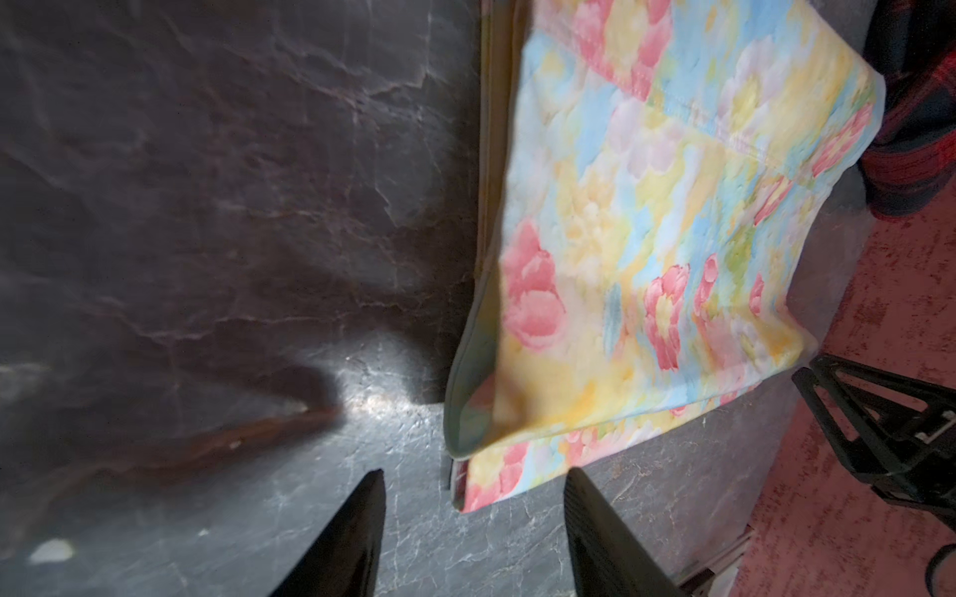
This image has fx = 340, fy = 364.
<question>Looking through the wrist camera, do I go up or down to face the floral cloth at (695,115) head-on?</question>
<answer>up</answer>
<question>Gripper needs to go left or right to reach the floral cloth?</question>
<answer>right</answer>
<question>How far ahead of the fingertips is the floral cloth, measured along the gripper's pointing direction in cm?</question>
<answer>8.7</answer>
